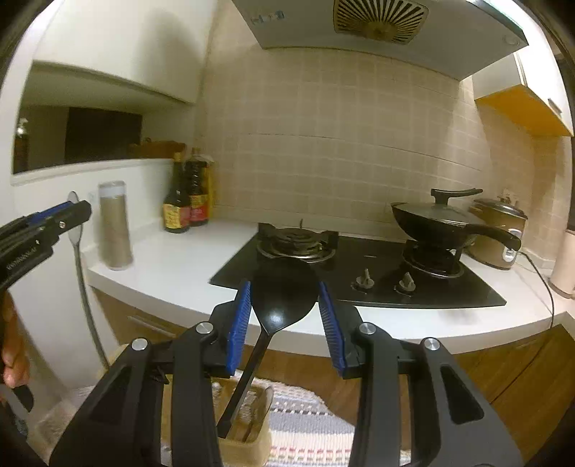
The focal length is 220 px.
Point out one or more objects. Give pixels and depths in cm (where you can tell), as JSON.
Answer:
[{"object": "beige utensil basket", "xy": [248, 444]}, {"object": "black plastic ladle-like spoon", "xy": [282, 296], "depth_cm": 12.2}, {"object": "striped woven cloth", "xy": [309, 428]}]

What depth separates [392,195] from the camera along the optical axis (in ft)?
2.54

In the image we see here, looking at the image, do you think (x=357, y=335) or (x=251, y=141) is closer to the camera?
(x=357, y=335)

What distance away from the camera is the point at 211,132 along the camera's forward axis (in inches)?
32.02

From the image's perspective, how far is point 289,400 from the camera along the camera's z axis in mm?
276

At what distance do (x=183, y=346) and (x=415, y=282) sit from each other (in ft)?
1.69

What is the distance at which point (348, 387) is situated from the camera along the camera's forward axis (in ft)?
1.12

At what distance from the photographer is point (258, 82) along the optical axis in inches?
28.66

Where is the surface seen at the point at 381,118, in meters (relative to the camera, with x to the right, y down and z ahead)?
(0.358, -0.435, 0.697)

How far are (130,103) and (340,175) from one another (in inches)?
35.04

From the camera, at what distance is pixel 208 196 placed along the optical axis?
2.585 ft

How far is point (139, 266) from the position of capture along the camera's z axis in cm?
43.9

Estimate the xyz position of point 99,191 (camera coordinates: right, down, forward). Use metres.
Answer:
(-0.407, -0.093, 0.347)

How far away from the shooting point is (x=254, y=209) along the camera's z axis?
2.872 ft

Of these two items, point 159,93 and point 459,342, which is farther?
point 159,93

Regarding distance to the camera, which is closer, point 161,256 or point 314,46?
point 161,256

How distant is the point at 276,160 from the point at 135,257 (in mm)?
595

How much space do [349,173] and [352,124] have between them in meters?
0.19
